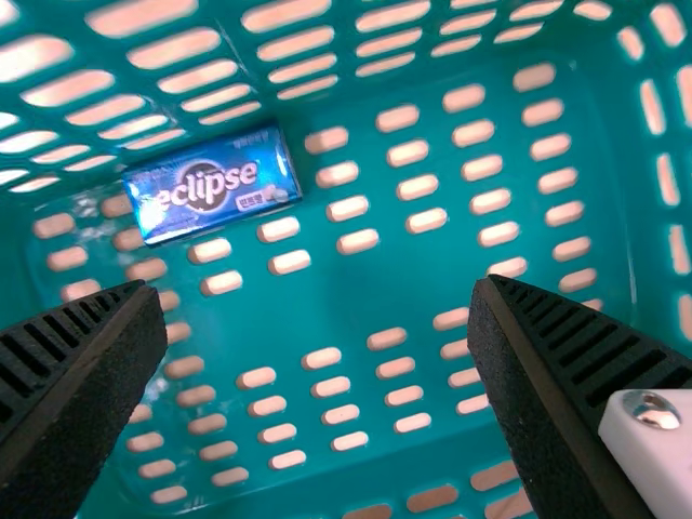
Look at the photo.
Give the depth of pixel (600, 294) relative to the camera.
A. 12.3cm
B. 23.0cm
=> B. 23.0cm
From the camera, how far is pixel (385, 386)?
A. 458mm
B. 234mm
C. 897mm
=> B. 234mm
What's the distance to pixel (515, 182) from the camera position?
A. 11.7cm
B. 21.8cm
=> B. 21.8cm
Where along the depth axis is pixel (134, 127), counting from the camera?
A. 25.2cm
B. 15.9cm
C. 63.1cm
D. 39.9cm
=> B. 15.9cm
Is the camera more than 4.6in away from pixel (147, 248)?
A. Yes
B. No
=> A. Yes
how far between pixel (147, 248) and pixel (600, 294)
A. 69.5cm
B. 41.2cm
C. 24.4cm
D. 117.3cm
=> C. 24.4cm
